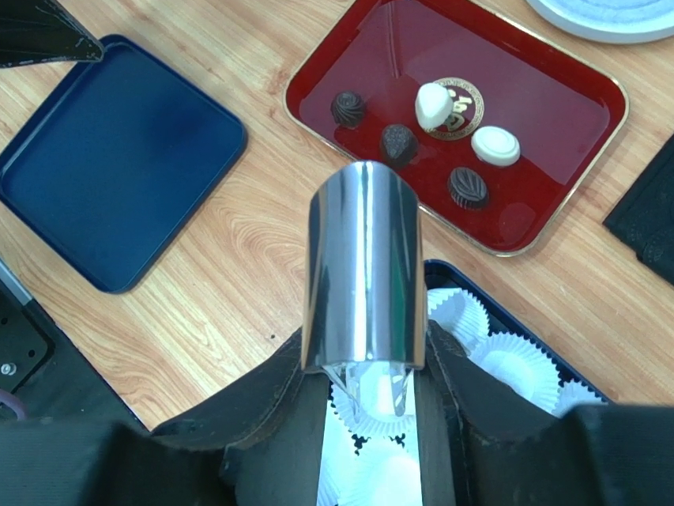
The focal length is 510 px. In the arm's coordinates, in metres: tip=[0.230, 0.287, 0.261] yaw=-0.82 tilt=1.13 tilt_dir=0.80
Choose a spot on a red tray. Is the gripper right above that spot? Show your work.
Red tray: pixel (404, 47)
Where the gripper would land: (366, 329)
Error right in the picture ≈ 0.004 m
Error up in the picture ≈ 0.270 m
Picture right, in the arm's axes = (cos(yaw), sin(yaw)) = (cos(-0.82), sin(-0.82)) = (0.682, -0.731)
Picture up, in the arm's axes = (-sin(yaw), cos(yaw)) = (0.731, 0.682)
Move = error right · picture right + error up · picture up = 0.004 · (0.682, -0.731) + 0.270 · (0.731, 0.682) = (0.200, 0.181) m
Goal = tip + move = (0.230, 0.287) + (0.200, 0.181) = (0.430, 0.468) m
Length of the move = √(0.200² + 0.181²) = 0.270 m
Lined up (within 0.02 m)? 0.270 ≥ 0.02, so no
